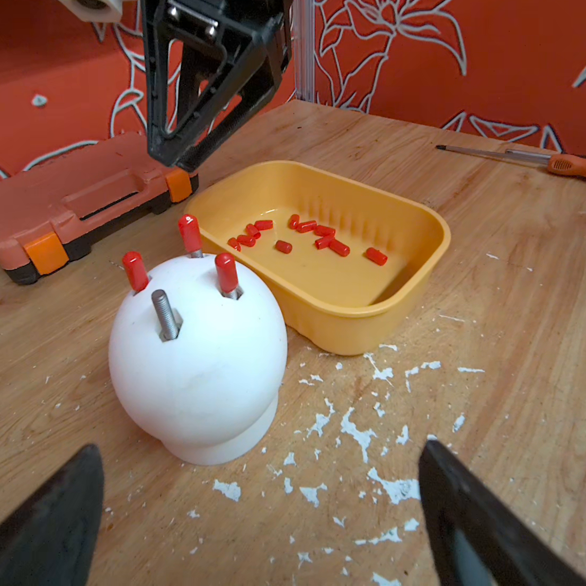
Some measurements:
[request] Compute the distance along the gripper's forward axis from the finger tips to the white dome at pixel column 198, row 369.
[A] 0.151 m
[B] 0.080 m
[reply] B
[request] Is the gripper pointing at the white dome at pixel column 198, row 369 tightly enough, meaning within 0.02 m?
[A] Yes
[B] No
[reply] B
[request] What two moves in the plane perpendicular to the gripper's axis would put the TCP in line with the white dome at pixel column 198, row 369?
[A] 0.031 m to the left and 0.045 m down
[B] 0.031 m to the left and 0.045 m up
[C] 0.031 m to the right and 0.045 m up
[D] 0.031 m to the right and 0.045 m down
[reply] A
